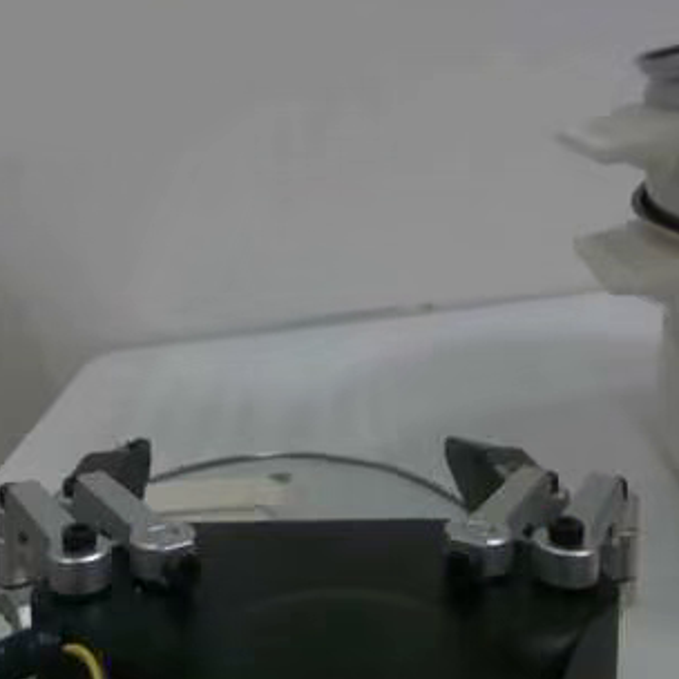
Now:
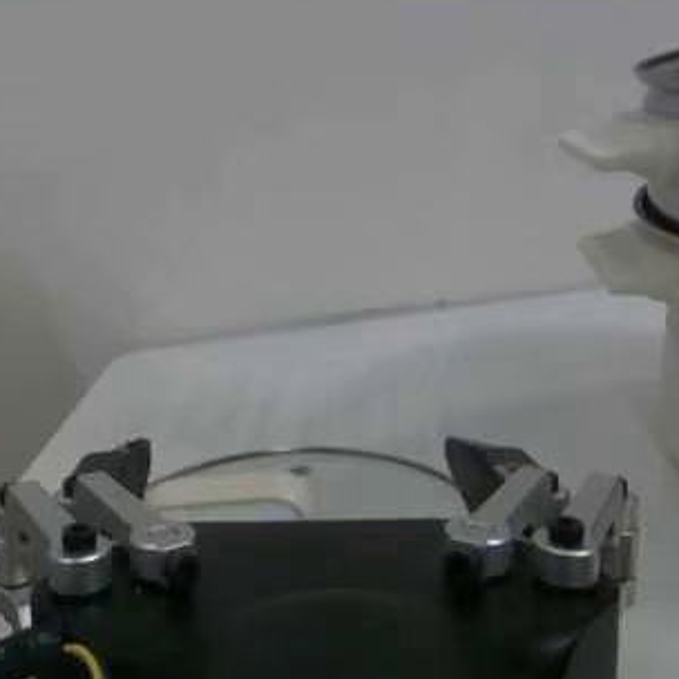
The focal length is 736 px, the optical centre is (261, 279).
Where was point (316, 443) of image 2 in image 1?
[299, 448]
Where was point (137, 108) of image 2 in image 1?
[118, 101]
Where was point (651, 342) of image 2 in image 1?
[646, 349]
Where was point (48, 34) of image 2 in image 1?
[27, 23]
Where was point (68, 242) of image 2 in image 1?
[45, 238]
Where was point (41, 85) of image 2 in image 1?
[19, 76]
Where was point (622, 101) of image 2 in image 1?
[613, 102]
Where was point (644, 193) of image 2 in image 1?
[643, 191]
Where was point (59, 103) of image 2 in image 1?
[37, 95]
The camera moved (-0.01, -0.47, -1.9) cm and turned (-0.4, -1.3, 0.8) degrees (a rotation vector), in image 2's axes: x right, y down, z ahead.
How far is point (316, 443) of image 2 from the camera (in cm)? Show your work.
In image 1: (299, 448)
Lens distortion: small
Without the rotation = (299, 448) rotated by (0.4, 1.3, -0.8) degrees = (318, 442)
Shift in x = 318 - 316 = 2 px, too small to triangulate
Depth ≈ 51.3 cm
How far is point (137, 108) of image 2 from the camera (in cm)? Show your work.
In image 1: (118, 101)
Lens distortion: small
Without the rotation = (118, 101) rotated by (0.4, 1.3, -0.8) degrees = (133, 98)
Shift in y = 98 - 108 = -10 px
Pixels from centre = 98 - 279 = -181 px
Depth = (focal length * move down - pixels from centre * move ahead) / shift = (736 * (-0.47) - (-181) * (-1.9)) / (-10) = (-345.92 - 343.9) / (-10) = -689.82 / (-10) = 69.0 cm
